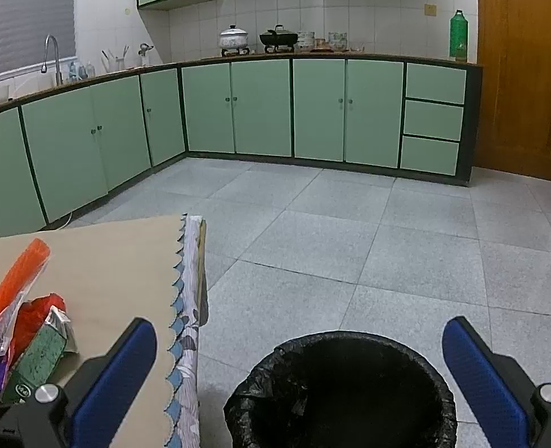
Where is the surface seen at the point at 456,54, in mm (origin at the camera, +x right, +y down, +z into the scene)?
(1069, -1030, 1687)

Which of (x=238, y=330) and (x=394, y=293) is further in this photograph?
(x=394, y=293)

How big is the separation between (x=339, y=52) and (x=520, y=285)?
170.8 cm

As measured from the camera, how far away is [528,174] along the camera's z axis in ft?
7.00

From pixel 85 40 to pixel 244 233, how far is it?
1.98 m

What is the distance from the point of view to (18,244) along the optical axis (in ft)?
1.78

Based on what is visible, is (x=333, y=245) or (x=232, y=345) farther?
(x=333, y=245)

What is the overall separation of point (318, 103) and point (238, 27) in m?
1.16

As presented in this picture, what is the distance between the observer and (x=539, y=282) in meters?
1.08

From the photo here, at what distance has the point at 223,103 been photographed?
2382 mm

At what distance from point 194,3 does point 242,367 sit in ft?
9.71

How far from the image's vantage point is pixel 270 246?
1.48 m

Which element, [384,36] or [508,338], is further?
[384,36]

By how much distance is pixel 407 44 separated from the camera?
2.12m

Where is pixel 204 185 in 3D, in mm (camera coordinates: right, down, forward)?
(-449, -242, 2145)

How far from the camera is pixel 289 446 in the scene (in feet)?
1.95

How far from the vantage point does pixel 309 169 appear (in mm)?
2277
